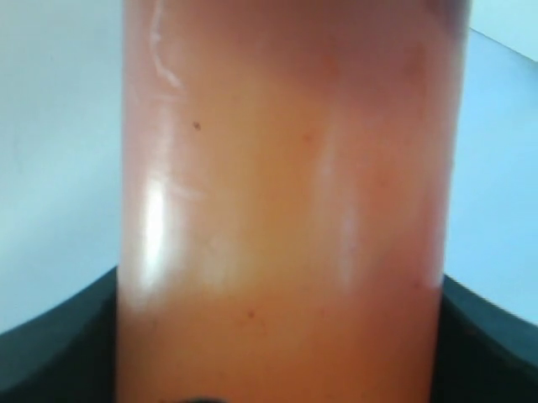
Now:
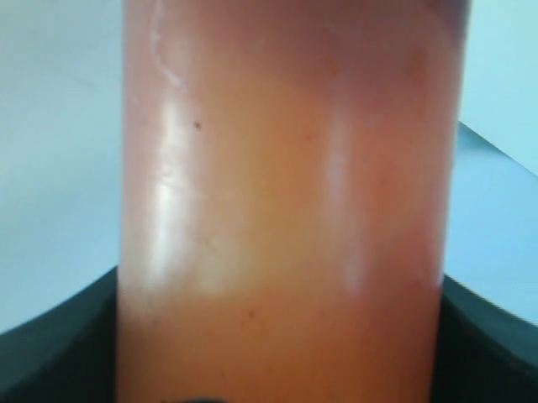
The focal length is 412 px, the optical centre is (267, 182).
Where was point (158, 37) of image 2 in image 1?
moved
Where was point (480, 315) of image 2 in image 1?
on the gripper
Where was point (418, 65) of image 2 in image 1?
moved
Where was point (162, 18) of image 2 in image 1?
moved
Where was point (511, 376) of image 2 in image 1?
on the gripper
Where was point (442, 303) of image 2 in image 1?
on the gripper
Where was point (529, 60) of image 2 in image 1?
out of view
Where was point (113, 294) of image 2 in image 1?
on the gripper
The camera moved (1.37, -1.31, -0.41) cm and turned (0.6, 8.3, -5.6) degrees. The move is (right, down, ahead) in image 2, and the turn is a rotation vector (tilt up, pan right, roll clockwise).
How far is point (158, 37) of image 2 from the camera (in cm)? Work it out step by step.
In image 1: it moved, so can't triangulate
Depth ≈ 7.3 cm
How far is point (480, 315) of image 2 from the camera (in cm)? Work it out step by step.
In image 1: it moves with the camera, so can't triangulate
Depth ≈ 8.2 cm
